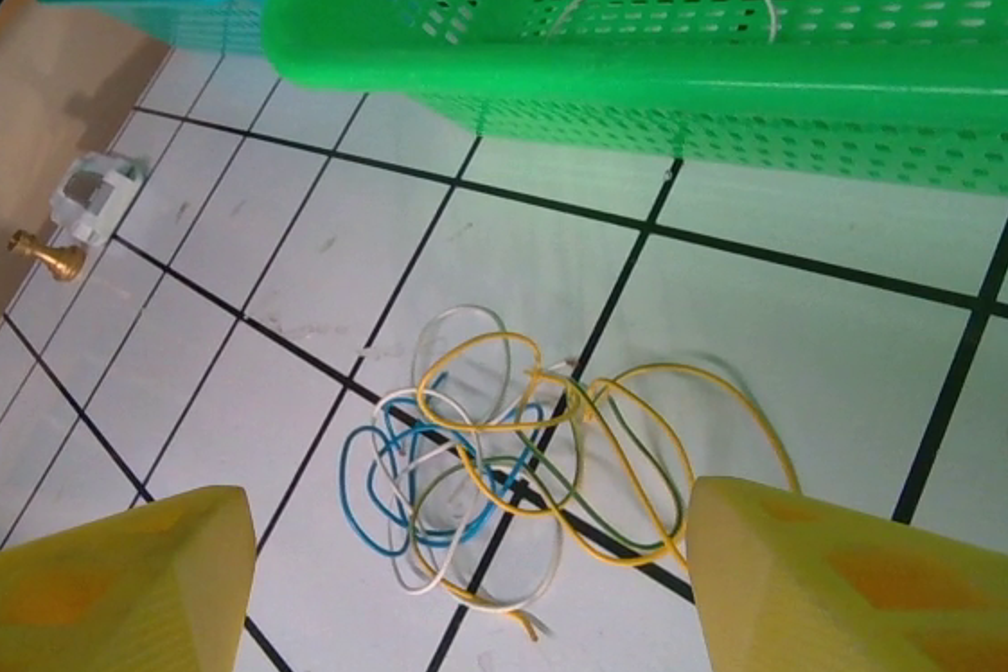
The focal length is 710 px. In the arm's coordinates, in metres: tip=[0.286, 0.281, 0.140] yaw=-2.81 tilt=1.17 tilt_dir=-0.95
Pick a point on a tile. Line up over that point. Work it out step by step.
Tile: at (773, 342)
Going straight down, the gripper lands at: (752, 631)
Offset right in the picture: about 0.025 m
Offset up in the picture: about 0.074 m
Picture right, in the arm's axes = (cos(yaw), sin(yaw)) = (cos(-2.81), sin(-2.81)) = (-0.946, -0.326)
Picture up, in the arm's axes = (-sin(yaw), cos(yaw)) = (0.326, -0.946)
Move = offset right * picture right + offset up * picture up = 0.025 * (-0.946, -0.326) + 0.074 * (0.326, -0.946) = (0.000, -0.078) m
Target = tip + move = (0.286, 0.281) + (0.000, -0.078) = (0.286, 0.203) m
Distance to move = sqrt(0.000^2 + (-0.078)^2) = 0.078 m
Lined up before moving (within 0.02 m)? 0.078 >= 0.02, so no
